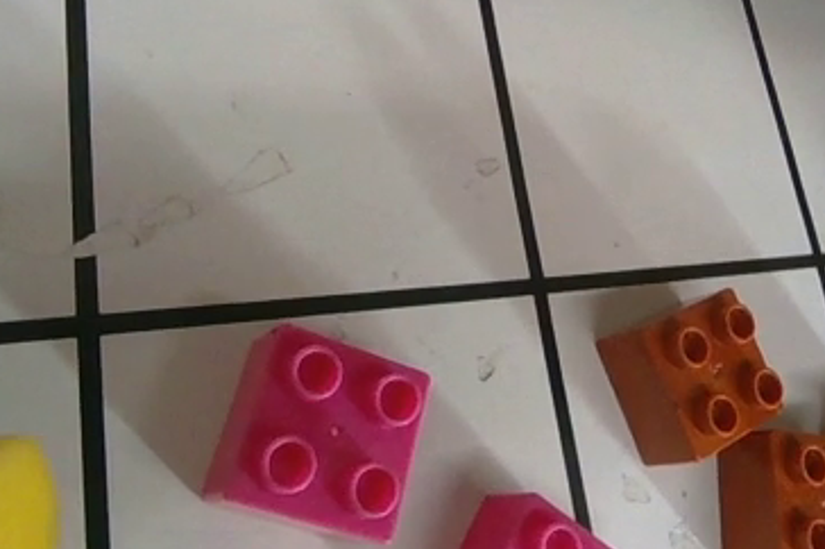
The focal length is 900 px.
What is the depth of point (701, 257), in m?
0.24
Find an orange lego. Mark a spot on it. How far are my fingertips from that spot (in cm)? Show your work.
Where the fingertips would meet: at (496, 481), depth ≈ 9.4 cm
Orange lego: at (692, 377), depth ≈ 20.3 cm
Forward = object depth - fingertip depth = 20.3 - 9.4 = 10.9 cm
Right of the fingertips ≈ 4.6 cm
Down from the fingertips ≈ 1.6 cm
Total distance = √(forward² + right² + down²) = √(10.9² + 4.6² + 1.6²) = 11.9 cm
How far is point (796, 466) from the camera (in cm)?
20.5
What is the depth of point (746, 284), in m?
0.25
